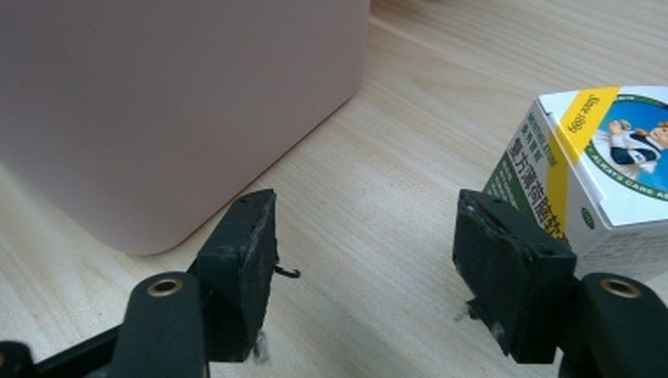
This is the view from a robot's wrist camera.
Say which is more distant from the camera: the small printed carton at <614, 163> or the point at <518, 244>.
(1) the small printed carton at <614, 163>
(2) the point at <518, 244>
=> (1)
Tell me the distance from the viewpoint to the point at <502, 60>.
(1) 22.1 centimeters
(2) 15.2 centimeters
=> (1)
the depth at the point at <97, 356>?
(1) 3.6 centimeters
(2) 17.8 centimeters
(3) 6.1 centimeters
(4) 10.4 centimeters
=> (3)
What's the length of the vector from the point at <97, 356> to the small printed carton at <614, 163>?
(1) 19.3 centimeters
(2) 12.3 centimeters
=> (2)
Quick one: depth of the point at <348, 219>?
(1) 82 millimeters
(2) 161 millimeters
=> (2)
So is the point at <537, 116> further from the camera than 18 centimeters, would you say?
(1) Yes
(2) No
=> (2)
